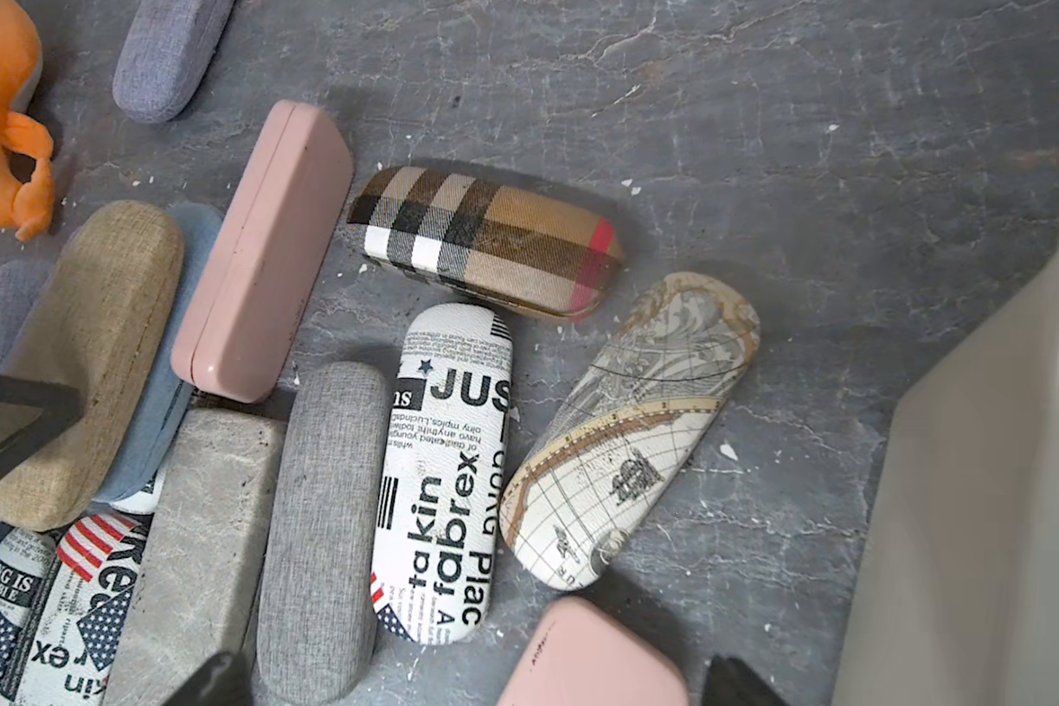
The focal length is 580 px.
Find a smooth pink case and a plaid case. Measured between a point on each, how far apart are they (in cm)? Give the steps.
Smooth pink case: pixel (257, 282), depth ~ 31.2 cm
Plaid case: pixel (523, 250), depth ~ 30.1 cm
Gap across the image ~ 14.2 cm
Depth gap = 31.2 - 30.1 = 1.1 cm
Straight-line distance = sqrt(gap across the image**2 + depth gap**2) = sqrt(14.2**2 + 1.1**2) = 14.2 cm
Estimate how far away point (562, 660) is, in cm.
25.0
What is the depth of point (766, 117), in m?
0.32
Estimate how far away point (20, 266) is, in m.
0.40
